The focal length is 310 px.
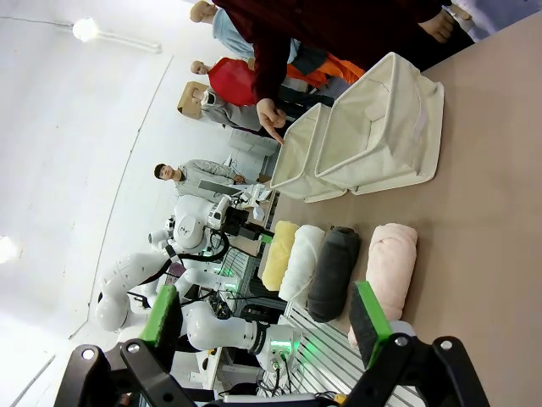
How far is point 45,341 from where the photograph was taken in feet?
10.373

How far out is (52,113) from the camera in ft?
12.448

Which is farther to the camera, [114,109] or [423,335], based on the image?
[114,109]

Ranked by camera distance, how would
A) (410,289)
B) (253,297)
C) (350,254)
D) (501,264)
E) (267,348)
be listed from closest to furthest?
(501,264)
(410,289)
(350,254)
(267,348)
(253,297)

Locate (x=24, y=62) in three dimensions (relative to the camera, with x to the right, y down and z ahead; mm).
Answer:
(-4174, -2478, 3517)

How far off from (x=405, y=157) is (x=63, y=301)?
5050 millimetres

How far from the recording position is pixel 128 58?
13.762 feet

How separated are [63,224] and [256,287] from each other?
3530mm

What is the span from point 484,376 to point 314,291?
40.3 centimetres

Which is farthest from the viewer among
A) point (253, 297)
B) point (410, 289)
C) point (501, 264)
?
point (253, 297)

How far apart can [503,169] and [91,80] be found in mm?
5238

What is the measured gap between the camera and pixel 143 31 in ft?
12.524

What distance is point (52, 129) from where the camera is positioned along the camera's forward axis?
381.8 centimetres

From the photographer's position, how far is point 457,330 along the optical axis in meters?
0.353

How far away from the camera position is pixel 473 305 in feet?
1.124

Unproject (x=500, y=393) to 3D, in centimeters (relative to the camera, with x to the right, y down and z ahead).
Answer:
(27.6, 22.2, 24.7)

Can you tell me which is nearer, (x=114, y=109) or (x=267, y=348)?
(x=267, y=348)

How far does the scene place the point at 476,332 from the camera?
1.055 ft

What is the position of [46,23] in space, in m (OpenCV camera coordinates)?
(-3.915, -3.228, 3.560)

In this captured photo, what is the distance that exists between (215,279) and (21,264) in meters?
3.821

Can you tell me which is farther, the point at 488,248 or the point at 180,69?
the point at 180,69

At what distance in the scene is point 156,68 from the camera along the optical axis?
435.3 cm

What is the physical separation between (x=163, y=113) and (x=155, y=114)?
0.134 meters
